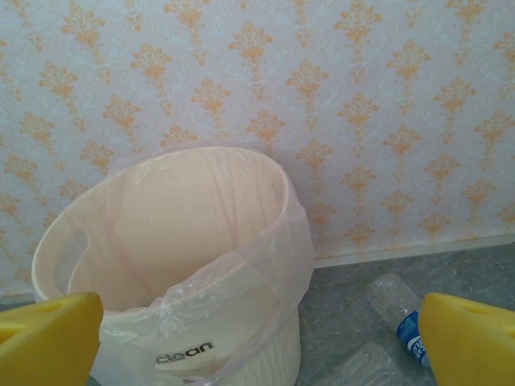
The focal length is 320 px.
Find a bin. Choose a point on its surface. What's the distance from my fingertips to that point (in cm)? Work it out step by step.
Where the fingertips would meet: at (262, 308), depth ≈ 9.3 cm
Bin: at (190, 243), depth ≈ 50.2 cm
Forward = object depth - fingertip depth = 50.2 - 9.3 = 40.9 cm
Right of the fingertips ≈ -11.3 cm
Down from the fingertips ≈ 4.9 cm
Distance = sqrt(forward^2 + right^2 + down^2) = sqrt(40.9^2 + (-11.3)^2 + 4.9^2) = 42.7 cm
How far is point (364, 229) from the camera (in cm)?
60.8
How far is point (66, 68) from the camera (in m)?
0.45
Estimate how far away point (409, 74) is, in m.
0.45
